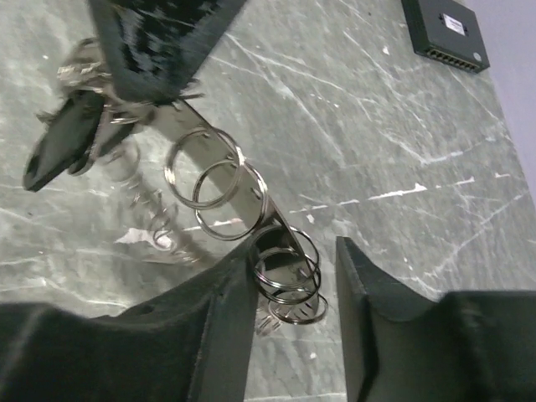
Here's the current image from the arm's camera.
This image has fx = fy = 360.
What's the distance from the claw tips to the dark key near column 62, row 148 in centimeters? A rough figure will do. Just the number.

9

